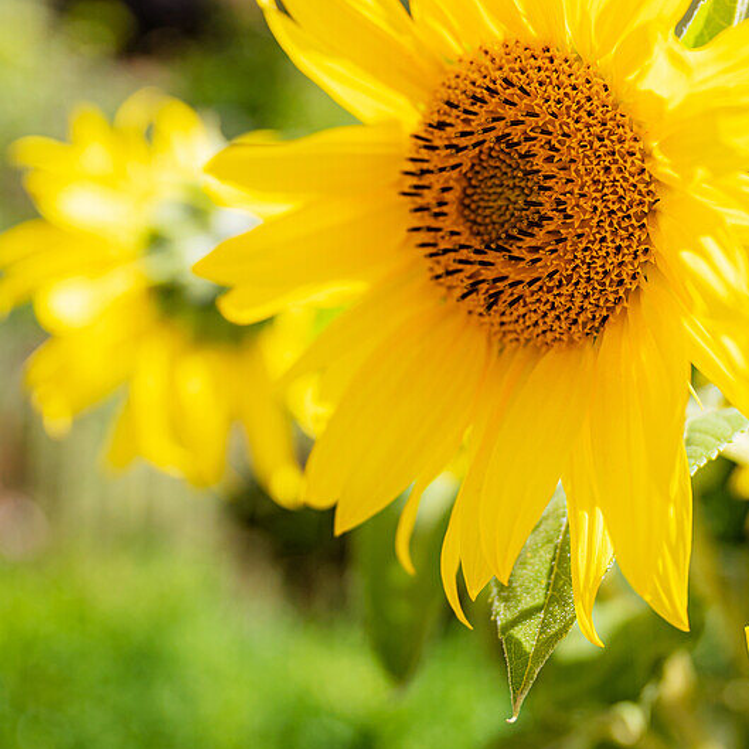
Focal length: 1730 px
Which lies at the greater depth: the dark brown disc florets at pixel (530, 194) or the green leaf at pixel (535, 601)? dark brown disc florets
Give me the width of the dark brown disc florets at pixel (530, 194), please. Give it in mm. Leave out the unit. 64
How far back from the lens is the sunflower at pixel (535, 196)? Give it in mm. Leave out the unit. 374
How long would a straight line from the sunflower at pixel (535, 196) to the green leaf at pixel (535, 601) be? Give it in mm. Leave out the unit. 93
